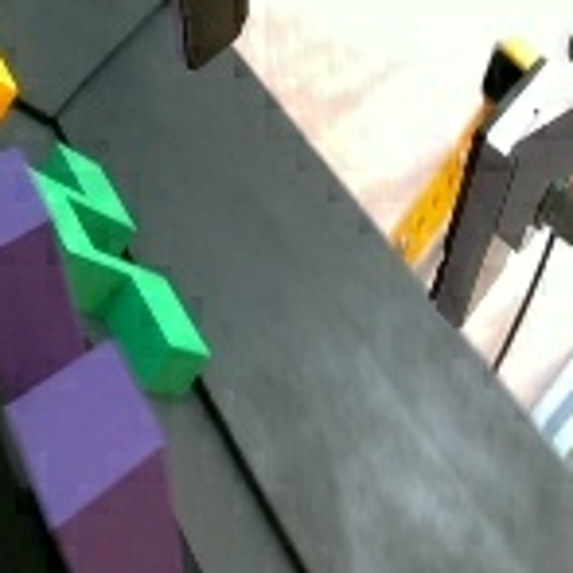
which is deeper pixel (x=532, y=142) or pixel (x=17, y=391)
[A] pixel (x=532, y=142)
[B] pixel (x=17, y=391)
B
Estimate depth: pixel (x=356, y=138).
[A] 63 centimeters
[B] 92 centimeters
A
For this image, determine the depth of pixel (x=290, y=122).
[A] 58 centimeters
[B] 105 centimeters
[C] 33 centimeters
A
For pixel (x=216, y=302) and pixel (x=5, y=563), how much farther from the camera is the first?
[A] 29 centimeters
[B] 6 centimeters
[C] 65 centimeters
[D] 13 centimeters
A
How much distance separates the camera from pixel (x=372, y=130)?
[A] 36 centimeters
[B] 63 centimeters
B
